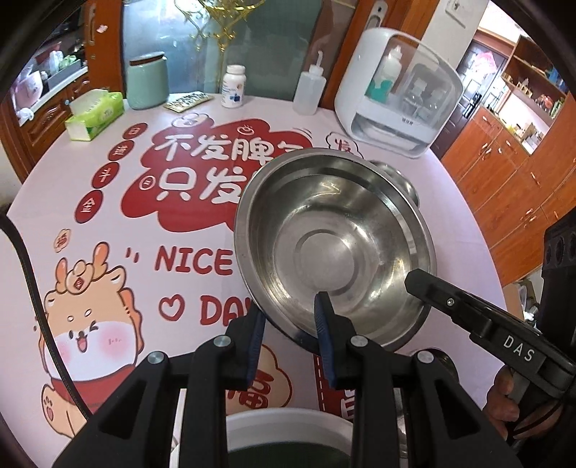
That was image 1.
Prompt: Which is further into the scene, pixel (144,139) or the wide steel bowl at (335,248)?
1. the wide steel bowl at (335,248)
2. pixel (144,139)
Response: 2.

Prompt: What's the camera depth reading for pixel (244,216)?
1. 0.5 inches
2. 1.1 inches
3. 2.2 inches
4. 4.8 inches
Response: 4.

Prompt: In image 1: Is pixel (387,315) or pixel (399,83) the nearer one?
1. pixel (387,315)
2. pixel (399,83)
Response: 1.

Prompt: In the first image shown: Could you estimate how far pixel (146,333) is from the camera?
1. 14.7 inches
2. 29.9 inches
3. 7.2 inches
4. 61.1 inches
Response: 3.

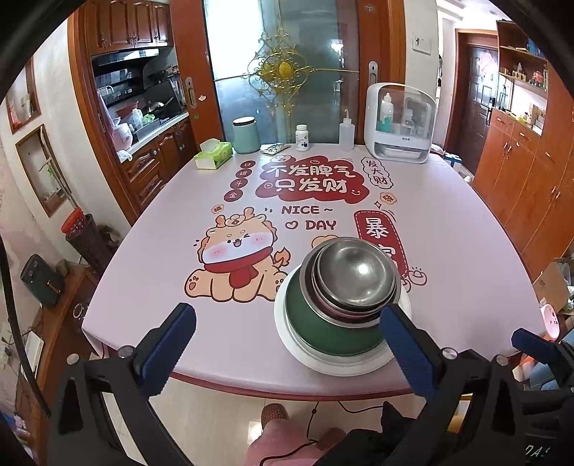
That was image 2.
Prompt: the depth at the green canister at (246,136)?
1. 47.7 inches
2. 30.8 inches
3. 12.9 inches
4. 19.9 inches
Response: 2.

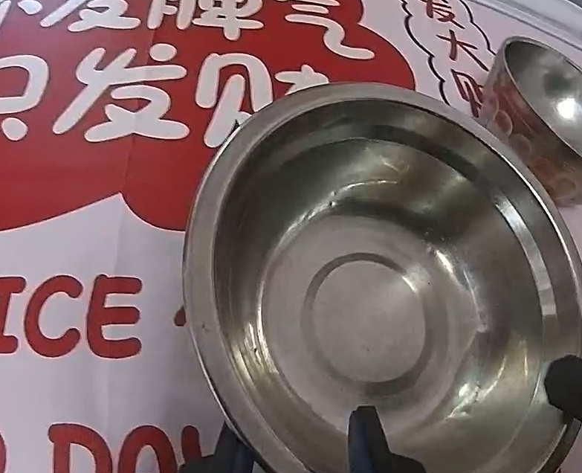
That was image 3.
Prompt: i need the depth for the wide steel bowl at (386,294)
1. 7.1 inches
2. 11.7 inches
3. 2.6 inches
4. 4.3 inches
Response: 1.

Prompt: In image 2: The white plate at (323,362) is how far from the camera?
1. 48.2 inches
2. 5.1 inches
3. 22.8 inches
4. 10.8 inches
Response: 4.

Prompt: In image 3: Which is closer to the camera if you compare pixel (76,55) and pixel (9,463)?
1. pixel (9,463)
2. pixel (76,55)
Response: 1.

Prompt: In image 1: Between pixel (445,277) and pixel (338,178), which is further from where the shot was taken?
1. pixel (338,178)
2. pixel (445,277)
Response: 2.

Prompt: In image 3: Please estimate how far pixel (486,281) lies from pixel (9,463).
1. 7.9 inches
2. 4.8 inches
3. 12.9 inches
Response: 1.

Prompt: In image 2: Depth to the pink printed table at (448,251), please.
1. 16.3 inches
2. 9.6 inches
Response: 1.

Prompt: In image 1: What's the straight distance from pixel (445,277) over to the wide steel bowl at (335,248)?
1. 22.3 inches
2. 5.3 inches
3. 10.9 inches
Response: 3.

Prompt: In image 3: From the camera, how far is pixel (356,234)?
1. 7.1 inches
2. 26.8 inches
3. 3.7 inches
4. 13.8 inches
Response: 1.

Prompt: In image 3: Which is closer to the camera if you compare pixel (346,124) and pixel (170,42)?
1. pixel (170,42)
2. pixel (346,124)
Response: 2.

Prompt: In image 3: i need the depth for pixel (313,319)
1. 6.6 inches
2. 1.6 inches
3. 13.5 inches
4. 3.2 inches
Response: 1.

